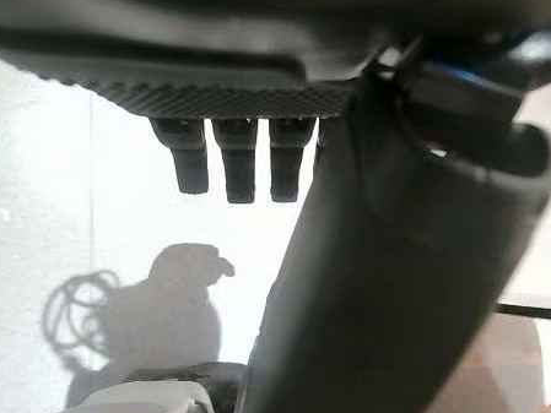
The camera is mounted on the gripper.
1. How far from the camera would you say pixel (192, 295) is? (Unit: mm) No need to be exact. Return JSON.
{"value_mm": 577}
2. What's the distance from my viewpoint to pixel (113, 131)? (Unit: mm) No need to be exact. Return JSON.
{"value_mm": 612}
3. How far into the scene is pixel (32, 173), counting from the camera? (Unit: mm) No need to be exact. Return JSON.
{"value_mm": 554}
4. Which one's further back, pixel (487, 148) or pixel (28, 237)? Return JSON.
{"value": "pixel (28, 237)"}
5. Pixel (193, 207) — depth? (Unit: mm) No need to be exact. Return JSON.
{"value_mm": 618}
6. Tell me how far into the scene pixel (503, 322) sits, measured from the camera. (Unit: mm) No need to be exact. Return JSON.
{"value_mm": 685}
